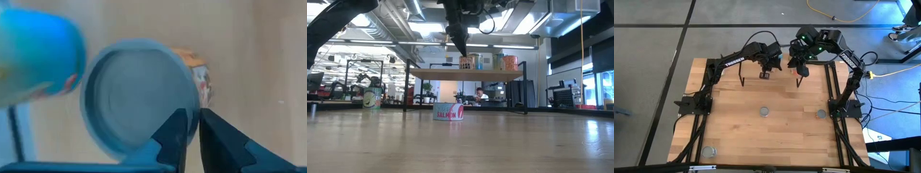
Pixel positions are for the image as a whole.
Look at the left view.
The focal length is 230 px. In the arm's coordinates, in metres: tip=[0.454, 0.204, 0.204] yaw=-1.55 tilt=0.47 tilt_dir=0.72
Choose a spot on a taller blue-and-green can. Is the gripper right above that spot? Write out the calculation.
Taller blue-and-green can: at (1, 64)
Spot straight below the gripper: (228, 92)
Gap right in the picture ~ -0.097 m
Gap up in the picture ~ 0.027 m
Picture right, in the arm's axes = (cos(yaw), sin(yaw)) = (cos(-1.55), sin(-1.55)) = (0.021, -1.000)
Picture up, in the arm's axes = (-sin(yaw), cos(yaw)) = (1.000, 0.021)
Move = gap right * picture right + gap up * picture up = -0.097 * (0.021, -1.000) + 0.027 * (1.000, 0.021) = (0.025, 0.098) m
New position = tip + move = (0.454, 0.204) + (0.025, 0.098) = (0.479, 0.302) m
Distance to move = sqrt(0.025**2 + 0.098**2) = 0.101 m
Lined up (within 0.02 m)? 0.101 >= 0.02, so no
